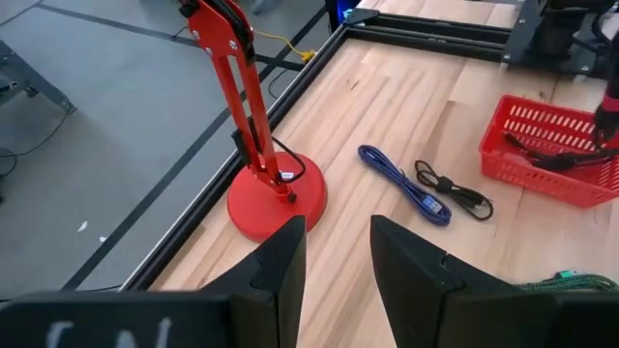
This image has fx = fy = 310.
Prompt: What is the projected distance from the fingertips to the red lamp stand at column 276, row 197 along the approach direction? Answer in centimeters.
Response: roughly 30.9 cm

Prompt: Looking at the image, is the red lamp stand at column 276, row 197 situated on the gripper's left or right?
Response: left

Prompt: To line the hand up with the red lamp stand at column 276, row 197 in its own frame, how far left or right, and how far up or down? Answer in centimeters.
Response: 6.2 cm to the left / 12.3 cm down

